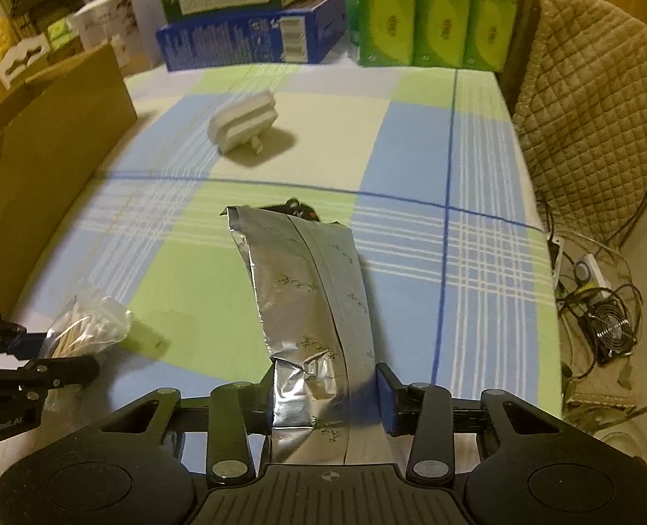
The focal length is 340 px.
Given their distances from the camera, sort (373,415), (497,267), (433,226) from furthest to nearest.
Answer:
(433,226) > (497,267) > (373,415)

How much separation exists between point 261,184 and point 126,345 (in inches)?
6.97

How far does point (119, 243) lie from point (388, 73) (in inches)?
15.71

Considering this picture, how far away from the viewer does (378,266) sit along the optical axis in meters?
0.241

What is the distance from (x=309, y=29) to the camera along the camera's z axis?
1.321 feet

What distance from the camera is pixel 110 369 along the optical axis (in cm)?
20.1

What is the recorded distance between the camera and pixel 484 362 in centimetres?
19.3

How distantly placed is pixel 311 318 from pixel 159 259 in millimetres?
190

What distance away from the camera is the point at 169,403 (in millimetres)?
79

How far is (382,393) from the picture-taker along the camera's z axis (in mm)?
109

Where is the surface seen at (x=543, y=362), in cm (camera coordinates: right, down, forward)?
(14.7, 6.4, 18.7)

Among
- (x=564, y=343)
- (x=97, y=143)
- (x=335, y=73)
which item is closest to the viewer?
(x=97, y=143)

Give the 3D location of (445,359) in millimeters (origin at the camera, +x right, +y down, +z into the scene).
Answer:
(76, 59, 196)

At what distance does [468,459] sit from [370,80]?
0.437m

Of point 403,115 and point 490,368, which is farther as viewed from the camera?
point 403,115

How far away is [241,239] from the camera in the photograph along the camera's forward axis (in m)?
0.135

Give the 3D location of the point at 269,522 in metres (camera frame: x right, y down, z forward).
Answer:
(-0.009, 0.040, 0.041)

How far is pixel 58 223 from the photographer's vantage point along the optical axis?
297mm

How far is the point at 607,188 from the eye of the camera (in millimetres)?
536

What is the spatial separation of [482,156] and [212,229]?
26.8cm

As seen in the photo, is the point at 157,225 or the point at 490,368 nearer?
the point at 490,368

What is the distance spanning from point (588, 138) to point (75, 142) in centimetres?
82.2
